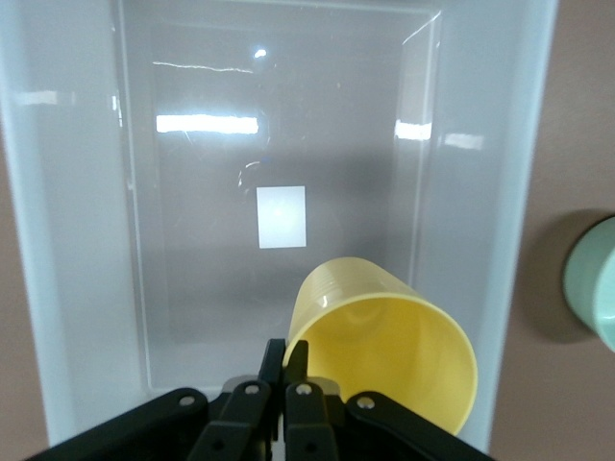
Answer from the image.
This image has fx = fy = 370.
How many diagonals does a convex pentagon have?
A convex pentagon has five diagonals.
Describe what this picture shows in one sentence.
A black gripper has a yellow cup at its fingers over a translucent bin with a white square in it, while a pale green cup sits outside on a brown surface.
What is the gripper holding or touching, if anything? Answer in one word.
Cup
Which is nearest the camera out of the cup located at [384, 346] and the white label located at [282, 216]?
The cup.
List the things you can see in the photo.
Two cups, a clear bin, a white square, a black gripper
